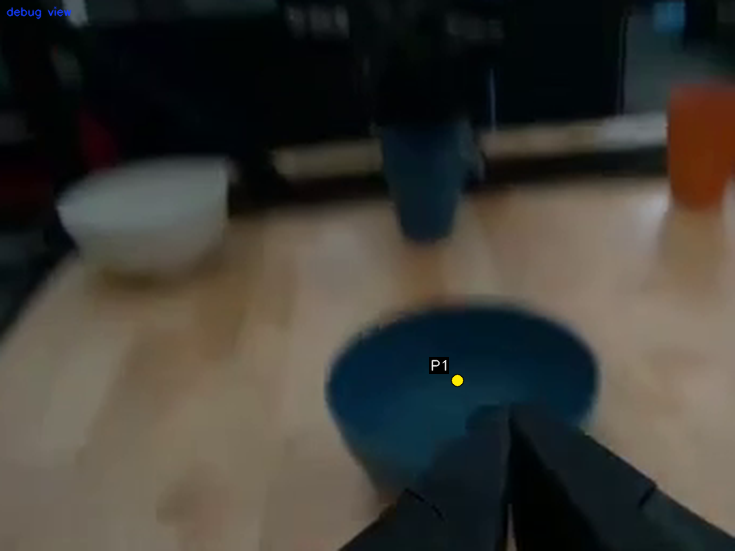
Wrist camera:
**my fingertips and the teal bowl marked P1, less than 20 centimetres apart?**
No

